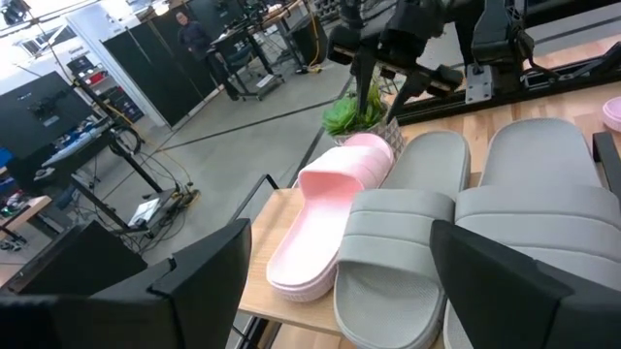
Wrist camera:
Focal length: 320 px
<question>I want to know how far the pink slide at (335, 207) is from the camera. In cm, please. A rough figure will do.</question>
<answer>I'd say 42 centimeters.</answer>
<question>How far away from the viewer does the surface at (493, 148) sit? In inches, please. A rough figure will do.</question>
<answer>The surface at (493, 148) sits about 12 inches away.</answer>
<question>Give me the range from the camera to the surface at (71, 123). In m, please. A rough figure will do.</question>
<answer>About 2.61 meters.</answer>
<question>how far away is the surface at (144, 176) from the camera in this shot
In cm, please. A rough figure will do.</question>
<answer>320 centimeters.</answer>
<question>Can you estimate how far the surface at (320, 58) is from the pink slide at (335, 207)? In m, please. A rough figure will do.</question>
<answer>4.21 meters or so.</answer>
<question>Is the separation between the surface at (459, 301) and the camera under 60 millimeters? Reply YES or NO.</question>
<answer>NO</answer>
